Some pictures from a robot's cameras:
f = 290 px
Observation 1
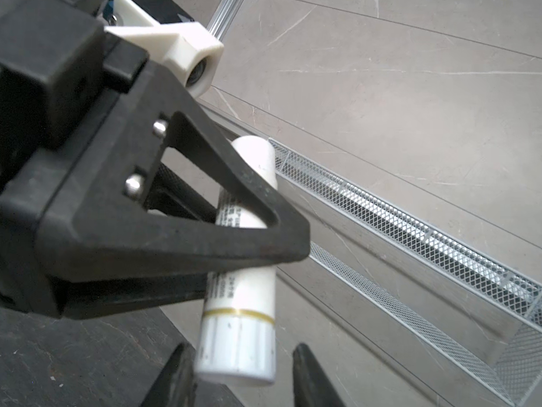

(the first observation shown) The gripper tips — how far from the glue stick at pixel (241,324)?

0.012 m

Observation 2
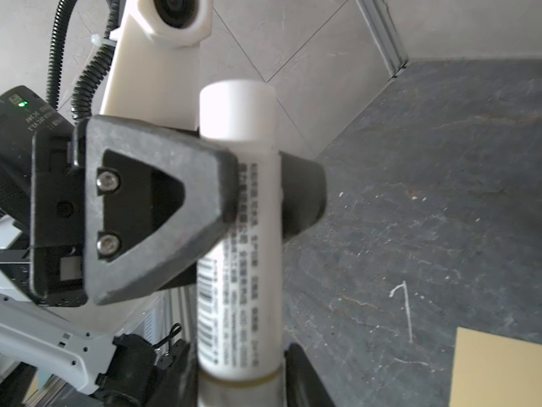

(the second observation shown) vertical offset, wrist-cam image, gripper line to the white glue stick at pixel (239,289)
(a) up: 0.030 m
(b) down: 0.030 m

a

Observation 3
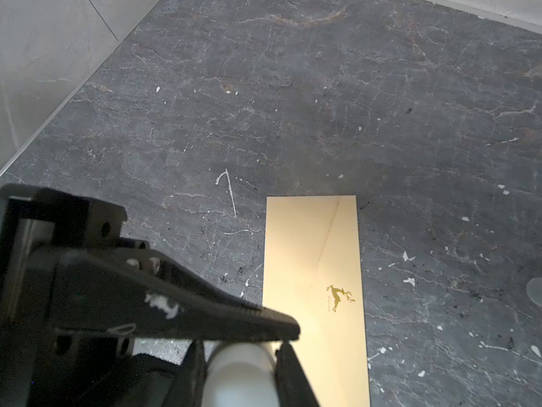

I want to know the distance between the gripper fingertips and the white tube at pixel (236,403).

0.017 m

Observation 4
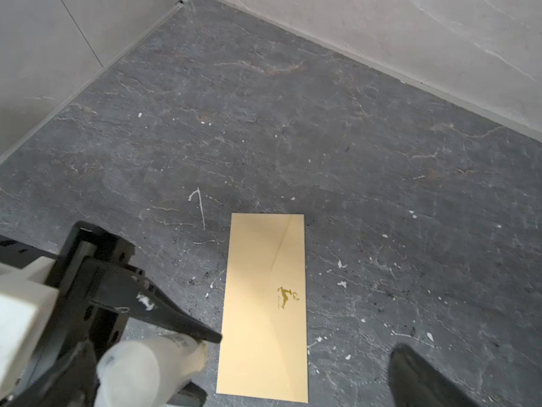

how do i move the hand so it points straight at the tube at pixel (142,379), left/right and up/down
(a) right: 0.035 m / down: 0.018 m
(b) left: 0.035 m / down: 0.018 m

b

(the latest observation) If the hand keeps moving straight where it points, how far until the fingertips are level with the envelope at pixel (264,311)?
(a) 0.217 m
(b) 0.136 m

a

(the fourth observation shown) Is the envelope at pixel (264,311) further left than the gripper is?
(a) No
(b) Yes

a

